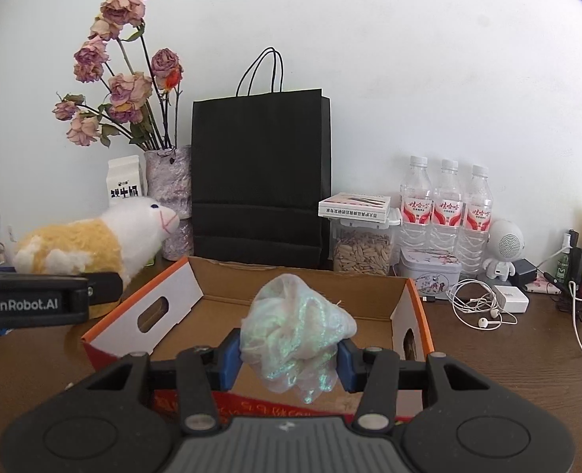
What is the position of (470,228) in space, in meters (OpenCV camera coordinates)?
(0.338, -0.022, 0.482)

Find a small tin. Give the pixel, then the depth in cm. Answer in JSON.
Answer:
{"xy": [430, 265], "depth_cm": 44.2}

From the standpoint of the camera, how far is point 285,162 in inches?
18.93

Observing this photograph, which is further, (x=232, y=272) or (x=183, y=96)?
(x=183, y=96)

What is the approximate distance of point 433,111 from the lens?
0.48 meters

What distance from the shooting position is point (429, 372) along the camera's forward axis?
2.97 inches

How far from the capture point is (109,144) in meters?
0.51

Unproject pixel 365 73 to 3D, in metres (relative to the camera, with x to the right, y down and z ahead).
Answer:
(0.143, -0.322, 0.499)

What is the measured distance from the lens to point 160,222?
0.669 feet

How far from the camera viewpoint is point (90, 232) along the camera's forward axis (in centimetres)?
15.2

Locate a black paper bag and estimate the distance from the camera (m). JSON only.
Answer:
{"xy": [260, 178], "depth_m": 0.503}

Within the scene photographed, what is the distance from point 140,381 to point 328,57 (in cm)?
60.6

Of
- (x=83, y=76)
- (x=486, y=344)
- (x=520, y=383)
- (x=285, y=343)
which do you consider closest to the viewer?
(x=285, y=343)

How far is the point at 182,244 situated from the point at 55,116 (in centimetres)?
45.8

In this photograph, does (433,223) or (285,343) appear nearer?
(285,343)

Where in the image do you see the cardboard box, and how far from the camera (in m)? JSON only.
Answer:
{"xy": [177, 293], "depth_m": 0.394}

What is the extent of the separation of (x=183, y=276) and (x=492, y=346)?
46.2cm

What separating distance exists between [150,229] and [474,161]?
1.860ft

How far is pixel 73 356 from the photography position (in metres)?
0.29

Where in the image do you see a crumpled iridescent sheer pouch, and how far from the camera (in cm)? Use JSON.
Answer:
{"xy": [296, 329], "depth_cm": 11.8}

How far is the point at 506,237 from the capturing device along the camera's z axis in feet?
1.48
